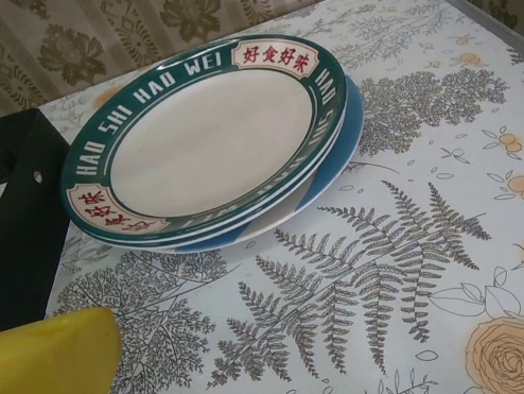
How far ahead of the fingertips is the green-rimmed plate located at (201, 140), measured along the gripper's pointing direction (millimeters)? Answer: 207 mm
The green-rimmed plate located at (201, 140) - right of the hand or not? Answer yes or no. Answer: No
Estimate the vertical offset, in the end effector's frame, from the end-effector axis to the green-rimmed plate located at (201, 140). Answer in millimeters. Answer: Down: 36 mm
